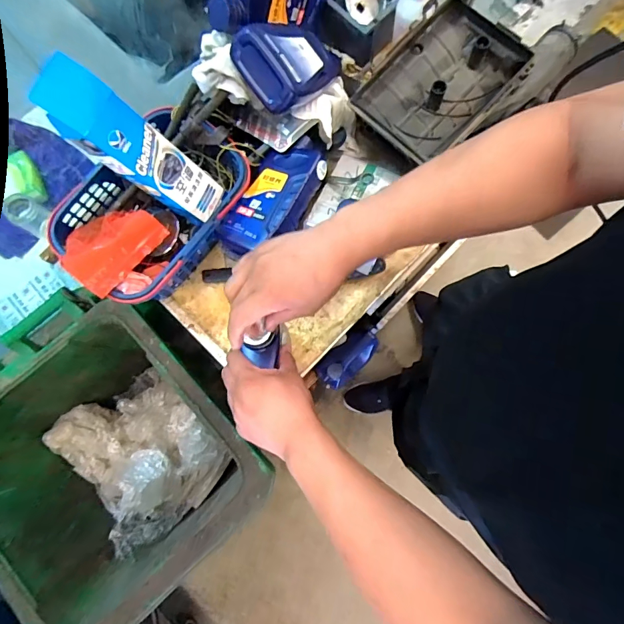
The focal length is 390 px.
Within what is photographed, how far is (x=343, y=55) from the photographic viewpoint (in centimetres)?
79.1

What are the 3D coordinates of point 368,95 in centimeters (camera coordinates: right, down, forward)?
(9.9, -38.1, 68.9)

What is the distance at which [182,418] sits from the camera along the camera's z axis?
3.358 ft

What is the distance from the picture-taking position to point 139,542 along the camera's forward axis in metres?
0.957

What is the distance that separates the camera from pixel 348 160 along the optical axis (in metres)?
0.708

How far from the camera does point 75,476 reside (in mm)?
985

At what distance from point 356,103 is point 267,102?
0.176m

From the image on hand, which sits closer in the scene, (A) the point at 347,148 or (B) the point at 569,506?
(B) the point at 569,506

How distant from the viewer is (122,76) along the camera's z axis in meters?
0.876

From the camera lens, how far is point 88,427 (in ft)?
3.284

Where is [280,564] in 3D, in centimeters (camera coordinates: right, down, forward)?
(-10.9, 89.1, 138.0)

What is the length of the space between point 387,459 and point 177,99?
4.308 ft

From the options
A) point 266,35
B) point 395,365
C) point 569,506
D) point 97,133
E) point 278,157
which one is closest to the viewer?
point 569,506

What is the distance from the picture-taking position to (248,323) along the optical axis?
1.361 feet

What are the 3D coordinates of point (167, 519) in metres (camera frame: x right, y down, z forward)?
(-0.383, 0.550, 1.039)

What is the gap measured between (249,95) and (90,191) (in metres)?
0.311

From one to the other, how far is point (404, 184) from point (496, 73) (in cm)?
51.5

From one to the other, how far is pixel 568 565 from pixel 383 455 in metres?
1.276

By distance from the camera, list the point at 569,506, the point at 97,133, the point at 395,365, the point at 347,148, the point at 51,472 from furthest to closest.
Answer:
the point at 395,365
the point at 51,472
the point at 347,148
the point at 97,133
the point at 569,506

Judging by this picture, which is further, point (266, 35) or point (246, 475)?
point (246, 475)

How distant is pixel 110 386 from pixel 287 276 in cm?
88.0

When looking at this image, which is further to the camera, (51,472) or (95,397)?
(95,397)

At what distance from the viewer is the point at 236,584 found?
1340mm
